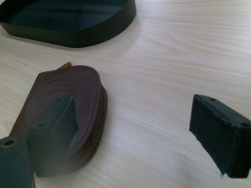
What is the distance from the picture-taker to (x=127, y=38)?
0.242 m

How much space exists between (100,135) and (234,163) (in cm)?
10.8

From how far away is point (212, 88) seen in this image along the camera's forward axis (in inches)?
6.76

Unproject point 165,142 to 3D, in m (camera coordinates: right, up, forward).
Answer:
(0.035, -0.042, 0.150)

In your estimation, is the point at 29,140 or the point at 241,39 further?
the point at 241,39

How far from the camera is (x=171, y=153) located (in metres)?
0.143

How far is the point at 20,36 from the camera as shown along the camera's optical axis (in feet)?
0.991

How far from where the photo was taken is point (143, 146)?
0.151 meters

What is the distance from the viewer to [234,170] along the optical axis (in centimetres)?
7.1

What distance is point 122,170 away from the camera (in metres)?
0.143

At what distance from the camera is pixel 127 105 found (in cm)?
17.9

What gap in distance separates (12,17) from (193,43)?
382 millimetres

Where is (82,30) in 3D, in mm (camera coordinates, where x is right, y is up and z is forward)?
(-59, 85, 227)

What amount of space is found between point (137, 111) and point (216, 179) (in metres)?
0.085

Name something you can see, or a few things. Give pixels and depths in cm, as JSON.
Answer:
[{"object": "pouch", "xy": [85, 93], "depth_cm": 16.2}]

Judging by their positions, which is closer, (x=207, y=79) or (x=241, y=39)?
(x=207, y=79)

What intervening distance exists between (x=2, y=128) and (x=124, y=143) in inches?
5.78
